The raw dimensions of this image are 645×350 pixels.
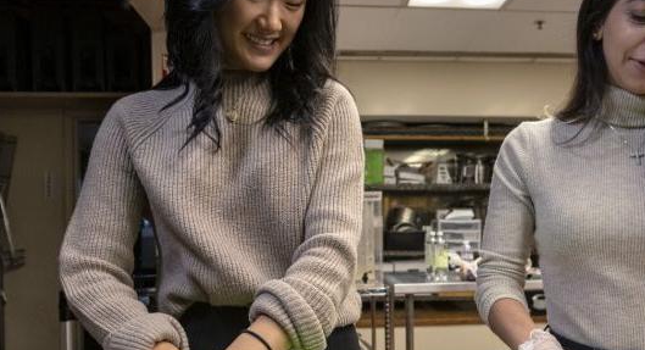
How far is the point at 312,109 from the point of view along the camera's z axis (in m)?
1.16

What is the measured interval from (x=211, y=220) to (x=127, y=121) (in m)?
0.24

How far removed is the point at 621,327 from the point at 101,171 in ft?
3.23

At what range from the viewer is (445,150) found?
5.39m

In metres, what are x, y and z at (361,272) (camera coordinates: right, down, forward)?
(0.21, 0.52, 3.27)

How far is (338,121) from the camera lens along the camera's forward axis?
3.82 feet

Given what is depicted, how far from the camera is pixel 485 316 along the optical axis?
1227 mm

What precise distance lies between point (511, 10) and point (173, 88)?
3.35 metres

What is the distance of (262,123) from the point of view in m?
1.14

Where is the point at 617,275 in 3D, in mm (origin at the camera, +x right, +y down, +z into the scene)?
(548, 186, 1120)

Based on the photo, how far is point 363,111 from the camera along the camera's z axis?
202 inches

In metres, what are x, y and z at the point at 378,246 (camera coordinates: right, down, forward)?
(0.38, 0.49, 4.15)

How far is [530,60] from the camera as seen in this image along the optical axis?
5.20m

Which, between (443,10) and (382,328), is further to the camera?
(382,328)

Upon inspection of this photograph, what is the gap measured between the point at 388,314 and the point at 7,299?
10.9 ft

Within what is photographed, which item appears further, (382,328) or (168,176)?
(382,328)

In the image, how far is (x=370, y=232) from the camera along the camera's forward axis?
3.59m

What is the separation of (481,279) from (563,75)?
14.7 feet

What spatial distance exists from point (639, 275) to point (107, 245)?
955 millimetres

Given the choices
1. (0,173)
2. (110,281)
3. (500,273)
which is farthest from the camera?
(0,173)

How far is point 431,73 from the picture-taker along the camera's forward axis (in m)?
5.17

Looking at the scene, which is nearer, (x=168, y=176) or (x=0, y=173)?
(x=168, y=176)

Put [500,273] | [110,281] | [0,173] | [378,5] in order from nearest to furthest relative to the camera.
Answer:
[110,281], [500,273], [378,5], [0,173]
